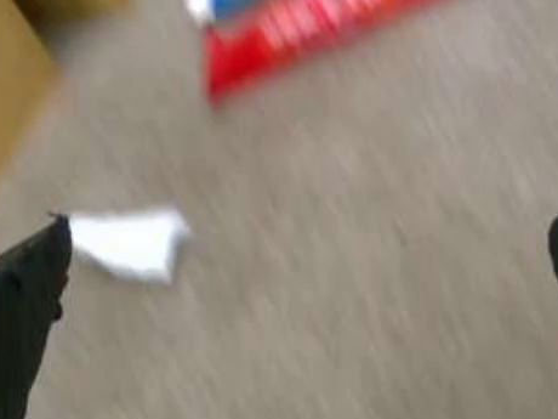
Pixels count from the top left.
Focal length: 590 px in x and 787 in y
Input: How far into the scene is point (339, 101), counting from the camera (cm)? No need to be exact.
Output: 48 centimetres
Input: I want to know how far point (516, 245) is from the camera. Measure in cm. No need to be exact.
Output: 35 centimetres
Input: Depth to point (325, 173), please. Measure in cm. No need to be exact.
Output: 45 centimetres
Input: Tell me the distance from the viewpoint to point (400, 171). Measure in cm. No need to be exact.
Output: 42 centimetres
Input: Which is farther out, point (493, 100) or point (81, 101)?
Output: point (81, 101)
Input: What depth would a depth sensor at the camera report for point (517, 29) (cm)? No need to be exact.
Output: 43 centimetres
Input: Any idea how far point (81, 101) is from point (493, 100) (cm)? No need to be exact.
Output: 46 centimetres
